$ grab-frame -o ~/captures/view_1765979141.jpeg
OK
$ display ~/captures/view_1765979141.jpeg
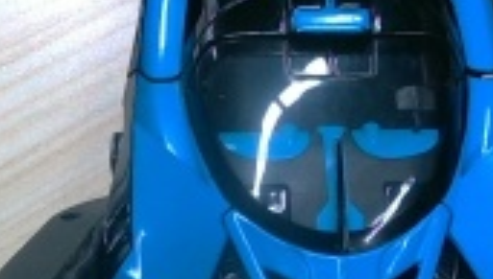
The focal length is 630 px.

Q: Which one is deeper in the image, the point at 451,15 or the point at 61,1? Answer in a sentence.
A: The point at 61,1 is further away.
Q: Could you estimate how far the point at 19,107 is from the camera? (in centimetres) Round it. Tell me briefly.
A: 13 cm from the camera.
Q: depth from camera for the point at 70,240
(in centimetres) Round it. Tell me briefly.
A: Close to 8 cm.
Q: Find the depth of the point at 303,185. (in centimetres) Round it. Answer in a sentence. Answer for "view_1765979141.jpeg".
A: It's 8 cm away.
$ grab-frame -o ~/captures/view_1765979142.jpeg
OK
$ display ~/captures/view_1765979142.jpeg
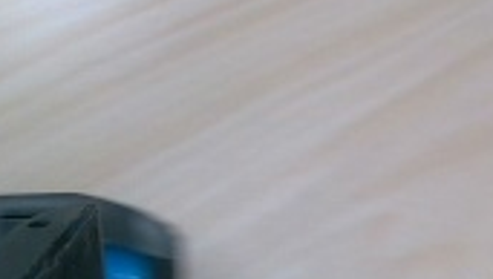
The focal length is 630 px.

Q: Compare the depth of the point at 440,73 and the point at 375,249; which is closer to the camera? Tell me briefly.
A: Going with the point at 375,249.
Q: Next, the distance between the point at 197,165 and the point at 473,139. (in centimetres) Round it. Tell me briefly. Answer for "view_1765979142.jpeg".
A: Looks like 10 cm.
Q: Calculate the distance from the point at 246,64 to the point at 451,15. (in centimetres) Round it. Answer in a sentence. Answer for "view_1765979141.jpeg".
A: It comes to 3 cm.
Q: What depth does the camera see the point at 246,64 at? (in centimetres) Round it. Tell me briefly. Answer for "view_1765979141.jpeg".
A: Estimated at 8 cm.
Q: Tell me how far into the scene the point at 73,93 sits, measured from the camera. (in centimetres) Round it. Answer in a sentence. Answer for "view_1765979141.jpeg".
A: The point at 73,93 sits about 14 cm away.
